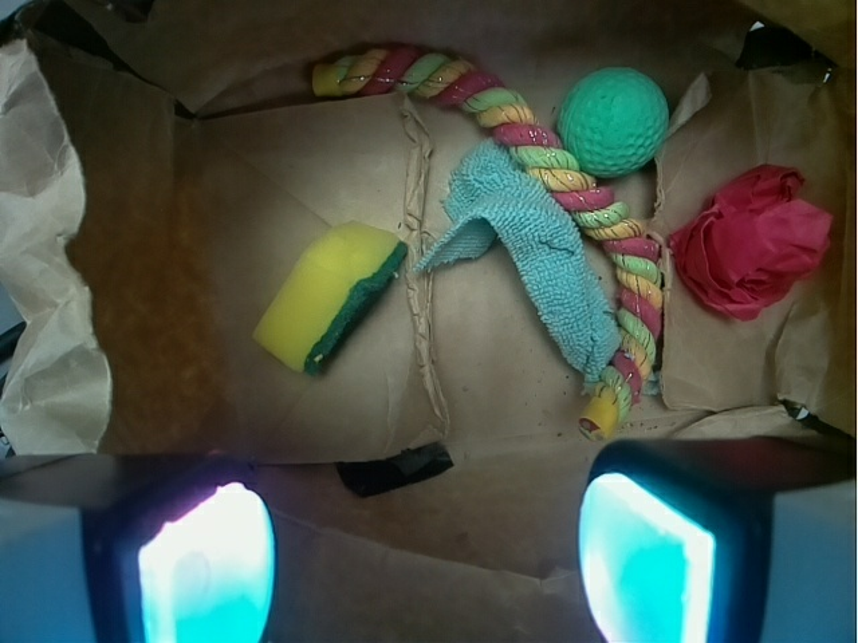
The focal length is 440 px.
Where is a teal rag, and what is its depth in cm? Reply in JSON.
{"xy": [536, 256], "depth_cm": 17.0}
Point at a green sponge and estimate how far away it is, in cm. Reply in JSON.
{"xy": [329, 296], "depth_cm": 16.0}
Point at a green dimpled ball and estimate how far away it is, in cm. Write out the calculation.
Position in the image: (613, 123)
Opposite edges: (576, 158), (653, 81)
Size in pixels = sqrt((653 - 576)^2 + (158 - 81)^2) = 109 px
Real size ≈ 3.8 cm
Depth = focal length * real size / size in pixels = 440 * 3.8 / 109 = 15.3 cm
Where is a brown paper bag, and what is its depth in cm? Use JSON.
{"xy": [122, 296], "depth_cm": 15.3}
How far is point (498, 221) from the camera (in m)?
0.152
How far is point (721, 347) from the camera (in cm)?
19.4
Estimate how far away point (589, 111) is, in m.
0.159
